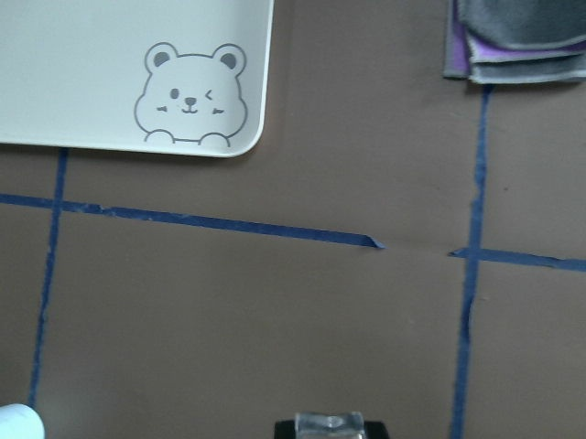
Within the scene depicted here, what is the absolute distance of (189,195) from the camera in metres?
0.402

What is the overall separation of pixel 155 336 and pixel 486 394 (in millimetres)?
298

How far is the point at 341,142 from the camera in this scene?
383 millimetres

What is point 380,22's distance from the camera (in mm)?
383

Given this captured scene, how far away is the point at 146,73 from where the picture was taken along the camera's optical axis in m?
0.415

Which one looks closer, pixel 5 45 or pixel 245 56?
pixel 245 56

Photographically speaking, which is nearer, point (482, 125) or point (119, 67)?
point (482, 125)

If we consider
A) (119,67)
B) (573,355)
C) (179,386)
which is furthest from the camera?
(119,67)

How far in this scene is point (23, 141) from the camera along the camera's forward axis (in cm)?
42.6

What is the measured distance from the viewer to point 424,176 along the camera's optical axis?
0.370 m

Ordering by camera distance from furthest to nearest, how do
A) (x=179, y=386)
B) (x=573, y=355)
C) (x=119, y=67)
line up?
1. (x=119, y=67)
2. (x=179, y=386)
3. (x=573, y=355)

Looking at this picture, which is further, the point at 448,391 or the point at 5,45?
the point at 5,45

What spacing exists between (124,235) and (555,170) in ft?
1.283

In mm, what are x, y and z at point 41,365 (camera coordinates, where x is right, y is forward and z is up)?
(-249, 416, -146)

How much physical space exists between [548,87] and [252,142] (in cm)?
25.9

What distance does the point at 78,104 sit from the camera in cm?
42.5

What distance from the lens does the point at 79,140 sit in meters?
0.422

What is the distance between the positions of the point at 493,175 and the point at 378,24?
0.169 metres

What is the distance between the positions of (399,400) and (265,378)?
0.387ft

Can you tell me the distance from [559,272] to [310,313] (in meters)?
0.211

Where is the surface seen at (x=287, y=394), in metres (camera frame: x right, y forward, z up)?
(-0.006, 0.378, -0.158)

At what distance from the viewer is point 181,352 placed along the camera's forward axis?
1.295 ft

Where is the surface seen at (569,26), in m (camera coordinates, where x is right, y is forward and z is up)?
(0.225, 0.344, 0.157)
